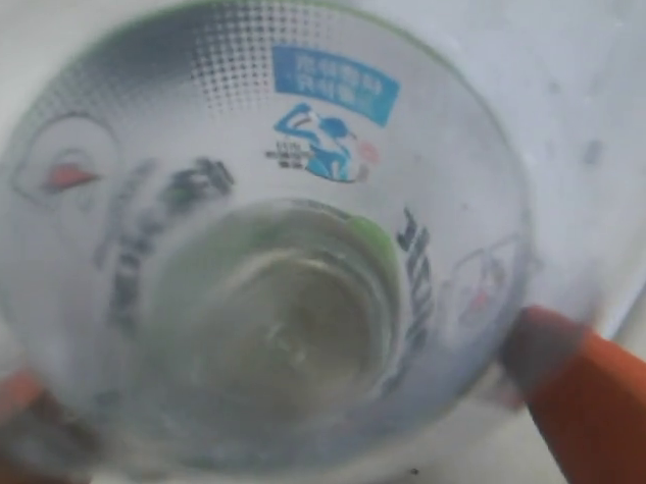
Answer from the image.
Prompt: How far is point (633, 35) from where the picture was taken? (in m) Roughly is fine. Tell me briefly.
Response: 0.26 meters.

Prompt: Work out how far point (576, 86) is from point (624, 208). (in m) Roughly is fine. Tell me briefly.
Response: Just about 0.07 meters.

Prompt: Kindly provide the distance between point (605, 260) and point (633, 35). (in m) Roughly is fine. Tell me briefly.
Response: Roughly 0.13 meters.

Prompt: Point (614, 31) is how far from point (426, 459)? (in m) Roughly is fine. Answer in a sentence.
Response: I'd say 0.23 meters.

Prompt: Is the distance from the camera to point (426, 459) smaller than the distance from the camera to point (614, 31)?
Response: yes

